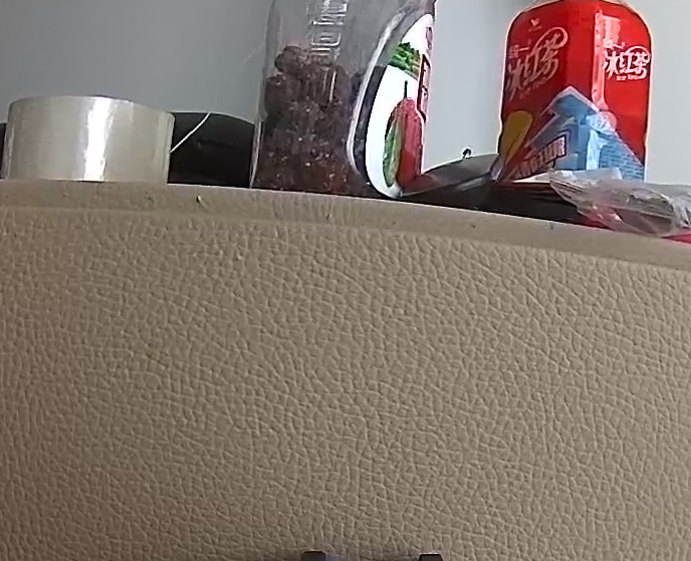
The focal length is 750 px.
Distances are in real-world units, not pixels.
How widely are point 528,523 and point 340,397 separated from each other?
0.183 feet

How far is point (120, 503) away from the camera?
6.85 inches

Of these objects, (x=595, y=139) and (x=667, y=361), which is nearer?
(x=667, y=361)

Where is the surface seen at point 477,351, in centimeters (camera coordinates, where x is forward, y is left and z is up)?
(17.4, -3.1, -1.7)

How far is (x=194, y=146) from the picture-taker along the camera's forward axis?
1.437 metres

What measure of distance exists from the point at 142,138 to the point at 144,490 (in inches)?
9.24

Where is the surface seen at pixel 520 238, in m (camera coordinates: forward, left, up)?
(0.176, -0.042, 0.011)

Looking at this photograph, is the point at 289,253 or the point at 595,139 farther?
the point at 595,139

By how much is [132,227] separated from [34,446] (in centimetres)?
6.0

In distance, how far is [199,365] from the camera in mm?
174

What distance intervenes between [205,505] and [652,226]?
14.1 cm

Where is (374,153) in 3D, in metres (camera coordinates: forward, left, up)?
(0.243, -0.009, 0.042)

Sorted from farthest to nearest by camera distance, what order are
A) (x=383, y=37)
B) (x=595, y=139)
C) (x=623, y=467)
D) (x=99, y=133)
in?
1. (x=595, y=139)
2. (x=99, y=133)
3. (x=383, y=37)
4. (x=623, y=467)

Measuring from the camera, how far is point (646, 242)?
0.580 feet

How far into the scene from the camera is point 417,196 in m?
0.235

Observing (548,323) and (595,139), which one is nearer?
(548,323)

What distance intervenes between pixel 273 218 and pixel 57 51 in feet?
7.105

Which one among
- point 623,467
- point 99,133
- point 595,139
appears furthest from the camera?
point 595,139

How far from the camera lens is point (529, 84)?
17.36 inches

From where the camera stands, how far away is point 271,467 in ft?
0.571

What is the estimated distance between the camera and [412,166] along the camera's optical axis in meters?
0.264

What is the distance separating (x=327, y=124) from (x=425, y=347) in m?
0.096

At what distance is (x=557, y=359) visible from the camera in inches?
6.86
